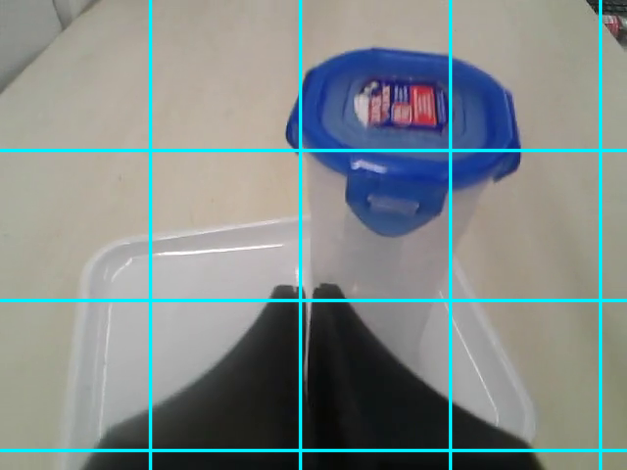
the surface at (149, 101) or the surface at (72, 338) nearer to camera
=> The surface at (72, 338)
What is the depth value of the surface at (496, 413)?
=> Approx. 279 mm
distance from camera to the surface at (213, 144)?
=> Approx. 438 mm
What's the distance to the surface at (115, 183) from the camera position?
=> Approx. 400 mm
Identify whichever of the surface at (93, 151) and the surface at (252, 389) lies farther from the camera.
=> The surface at (93, 151)
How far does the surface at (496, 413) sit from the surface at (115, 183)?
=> Approx. 325 mm
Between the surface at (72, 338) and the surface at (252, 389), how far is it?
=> Approx. 278 mm
